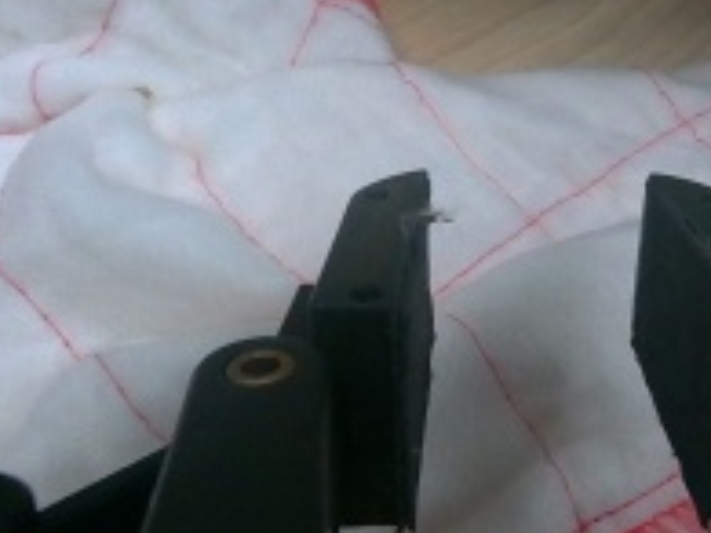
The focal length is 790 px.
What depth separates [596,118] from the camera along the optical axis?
0.542ft

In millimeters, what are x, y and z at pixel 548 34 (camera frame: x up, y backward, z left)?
(58, -191, -49)

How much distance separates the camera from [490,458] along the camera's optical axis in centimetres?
13.7

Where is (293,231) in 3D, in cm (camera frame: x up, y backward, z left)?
(0.7, -15.2, 1.1)

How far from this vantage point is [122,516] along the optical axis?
0.232 ft

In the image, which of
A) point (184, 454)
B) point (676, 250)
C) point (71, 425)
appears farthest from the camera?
point (71, 425)

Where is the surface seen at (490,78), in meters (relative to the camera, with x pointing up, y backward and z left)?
(0.041, -0.170, -0.030)

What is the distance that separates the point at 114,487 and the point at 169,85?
118 millimetres

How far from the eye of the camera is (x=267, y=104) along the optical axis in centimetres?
16.1

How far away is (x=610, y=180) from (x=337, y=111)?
59mm

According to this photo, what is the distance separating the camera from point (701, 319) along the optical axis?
78 millimetres

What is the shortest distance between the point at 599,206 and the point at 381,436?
0.331 ft

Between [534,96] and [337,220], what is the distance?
53 mm

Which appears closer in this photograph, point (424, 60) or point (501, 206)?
point (501, 206)

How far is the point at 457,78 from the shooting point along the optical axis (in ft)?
0.542

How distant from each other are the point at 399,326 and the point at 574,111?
4.27 inches

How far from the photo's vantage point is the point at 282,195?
15.4 centimetres

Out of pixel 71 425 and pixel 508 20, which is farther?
pixel 508 20

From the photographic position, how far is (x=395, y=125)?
0.159 metres

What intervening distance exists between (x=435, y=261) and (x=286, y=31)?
65mm

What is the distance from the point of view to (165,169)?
0.157 m

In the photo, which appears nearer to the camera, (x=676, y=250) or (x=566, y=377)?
(x=676, y=250)

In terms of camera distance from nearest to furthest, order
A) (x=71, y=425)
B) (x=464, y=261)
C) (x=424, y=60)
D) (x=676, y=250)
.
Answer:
(x=676, y=250)
(x=71, y=425)
(x=464, y=261)
(x=424, y=60)
